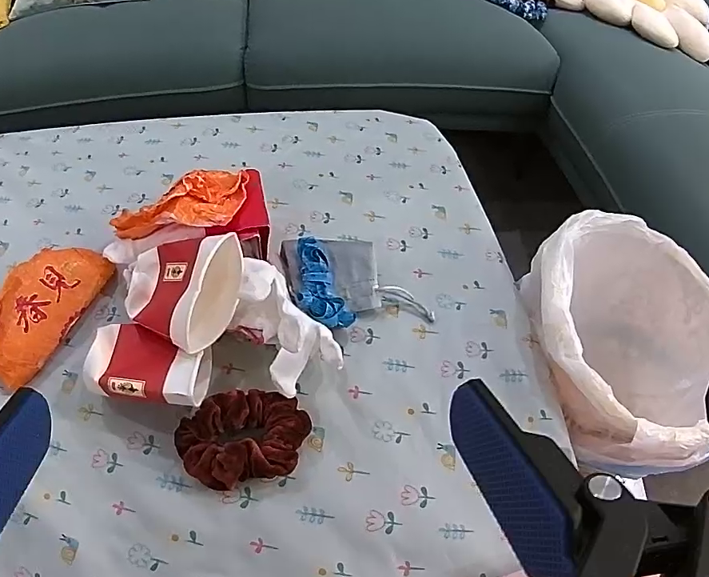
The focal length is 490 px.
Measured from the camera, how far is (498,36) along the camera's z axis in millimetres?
960

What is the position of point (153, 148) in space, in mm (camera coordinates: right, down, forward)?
(-235, -166, 532)

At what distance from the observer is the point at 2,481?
2.94 inches

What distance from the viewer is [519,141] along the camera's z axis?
4.330ft

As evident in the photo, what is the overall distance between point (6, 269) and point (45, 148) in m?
0.212

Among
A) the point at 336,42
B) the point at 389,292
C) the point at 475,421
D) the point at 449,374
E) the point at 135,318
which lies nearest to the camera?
the point at 475,421

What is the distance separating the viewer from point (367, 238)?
1.536ft

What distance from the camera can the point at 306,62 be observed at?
34.86 inches

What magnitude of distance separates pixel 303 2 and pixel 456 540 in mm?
1062

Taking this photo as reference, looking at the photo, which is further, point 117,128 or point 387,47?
point 387,47

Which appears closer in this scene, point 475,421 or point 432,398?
point 475,421

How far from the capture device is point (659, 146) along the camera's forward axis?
2.424ft

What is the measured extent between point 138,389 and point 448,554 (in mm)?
237

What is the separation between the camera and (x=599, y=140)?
844 mm

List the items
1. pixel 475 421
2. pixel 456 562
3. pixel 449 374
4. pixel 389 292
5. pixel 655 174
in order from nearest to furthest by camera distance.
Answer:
1. pixel 475 421
2. pixel 456 562
3. pixel 449 374
4. pixel 389 292
5. pixel 655 174

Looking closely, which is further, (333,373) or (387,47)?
(387,47)

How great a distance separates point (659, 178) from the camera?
71.1 centimetres

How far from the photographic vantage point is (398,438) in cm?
34.8

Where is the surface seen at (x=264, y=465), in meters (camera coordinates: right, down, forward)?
(-0.054, 0.115, 0.302)

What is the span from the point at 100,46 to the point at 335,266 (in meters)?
0.811

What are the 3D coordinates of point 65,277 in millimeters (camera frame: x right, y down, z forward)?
(-244, -6, 367)

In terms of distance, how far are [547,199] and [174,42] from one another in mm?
995

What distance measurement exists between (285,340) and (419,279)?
6.06 inches
